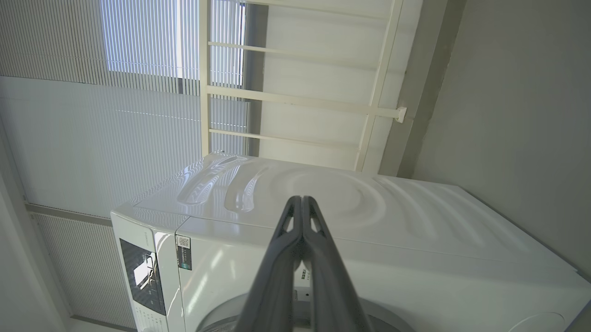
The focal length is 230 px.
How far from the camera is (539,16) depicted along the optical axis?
499mm

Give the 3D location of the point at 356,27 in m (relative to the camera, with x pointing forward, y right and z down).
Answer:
(1.000, 0.276, -0.619)

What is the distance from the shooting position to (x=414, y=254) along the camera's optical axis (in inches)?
13.93

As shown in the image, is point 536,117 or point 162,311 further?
point 536,117

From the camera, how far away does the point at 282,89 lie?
114.1cm

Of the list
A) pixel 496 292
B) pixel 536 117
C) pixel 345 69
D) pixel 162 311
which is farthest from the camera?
pixel 345 69

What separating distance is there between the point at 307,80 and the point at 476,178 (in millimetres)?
800

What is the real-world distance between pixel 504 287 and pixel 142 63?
1623mm

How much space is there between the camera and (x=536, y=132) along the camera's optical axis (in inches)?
19.20

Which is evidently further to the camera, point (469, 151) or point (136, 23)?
point (136, 23)

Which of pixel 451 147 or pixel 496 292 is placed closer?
pixel 496 292

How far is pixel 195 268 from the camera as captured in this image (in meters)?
0.345

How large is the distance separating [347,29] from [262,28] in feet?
1.308

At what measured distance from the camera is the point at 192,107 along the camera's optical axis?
4.137ft

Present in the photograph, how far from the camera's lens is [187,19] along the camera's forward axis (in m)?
1.121

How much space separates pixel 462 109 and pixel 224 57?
1047 millimetres

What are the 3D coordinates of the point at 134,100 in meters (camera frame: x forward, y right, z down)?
(1.271, -0.912, -0.374)

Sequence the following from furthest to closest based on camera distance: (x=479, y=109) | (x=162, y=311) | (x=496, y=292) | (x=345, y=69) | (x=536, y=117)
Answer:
1. (x=345, y=69)
2. (x=479, y=109)
3. (x=536, y=117)
4. (x=162, y=311)
5. (x=496, y=292)

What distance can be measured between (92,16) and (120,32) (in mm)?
165

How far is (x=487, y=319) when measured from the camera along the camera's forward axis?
1.047ft

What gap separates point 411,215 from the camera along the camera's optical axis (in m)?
0.480

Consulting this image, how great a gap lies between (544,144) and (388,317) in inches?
19.99

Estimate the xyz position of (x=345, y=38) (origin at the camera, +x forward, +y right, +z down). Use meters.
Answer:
(1.024, 0.231, -0.586)
